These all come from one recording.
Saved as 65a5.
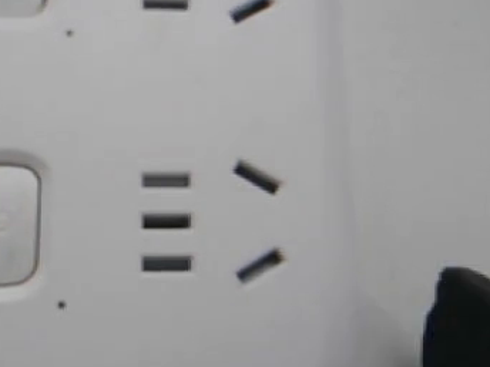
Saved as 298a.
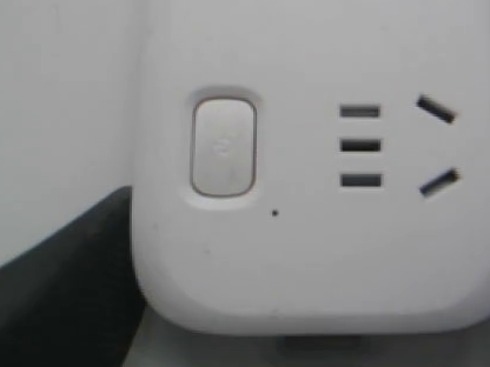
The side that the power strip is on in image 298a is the right.
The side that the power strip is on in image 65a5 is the left.
